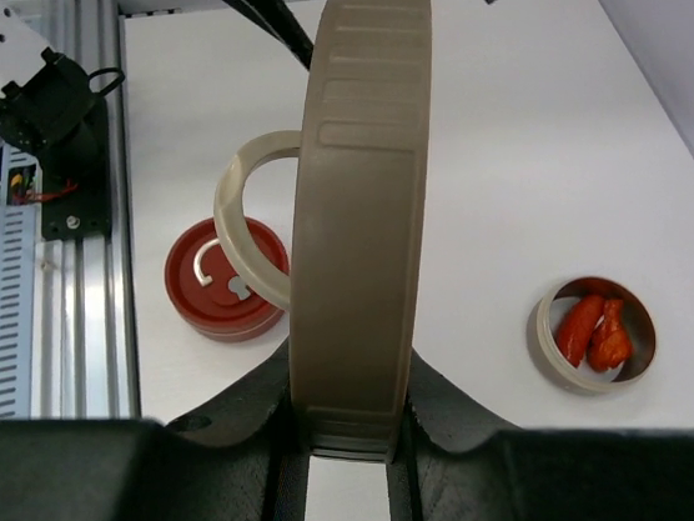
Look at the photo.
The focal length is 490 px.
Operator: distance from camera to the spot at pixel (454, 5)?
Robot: I'd say 28.5 in.
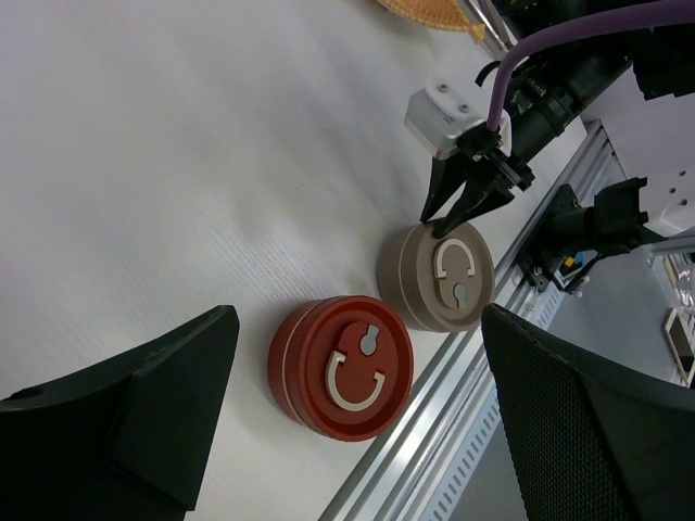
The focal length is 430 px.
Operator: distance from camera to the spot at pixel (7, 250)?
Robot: I'd say 10.5 in.
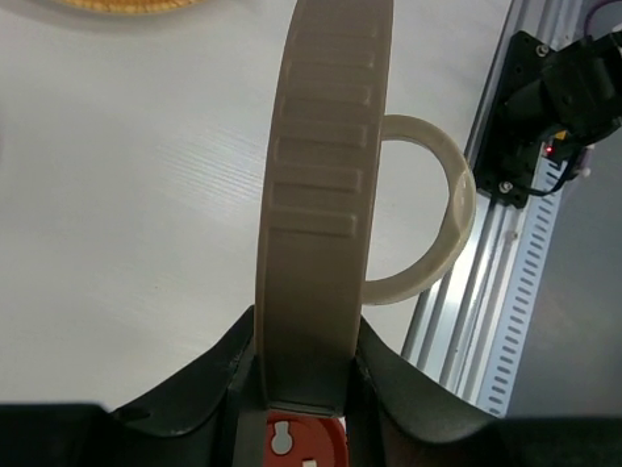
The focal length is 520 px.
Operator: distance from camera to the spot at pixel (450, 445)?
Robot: I'd say 1.7 in.
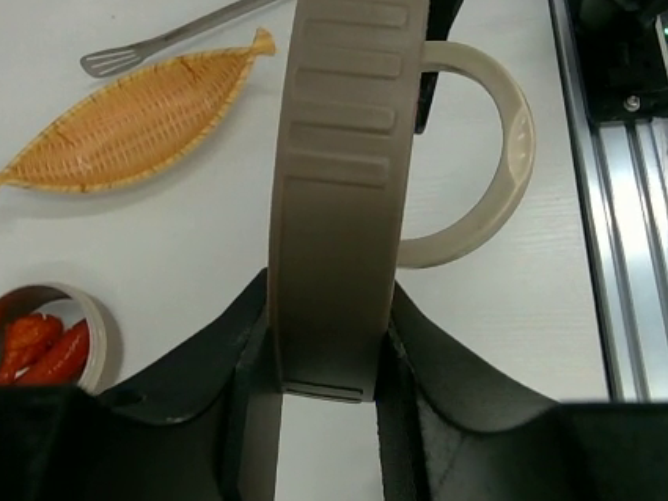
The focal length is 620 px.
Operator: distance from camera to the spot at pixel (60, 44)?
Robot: I'd say 24.4 in.
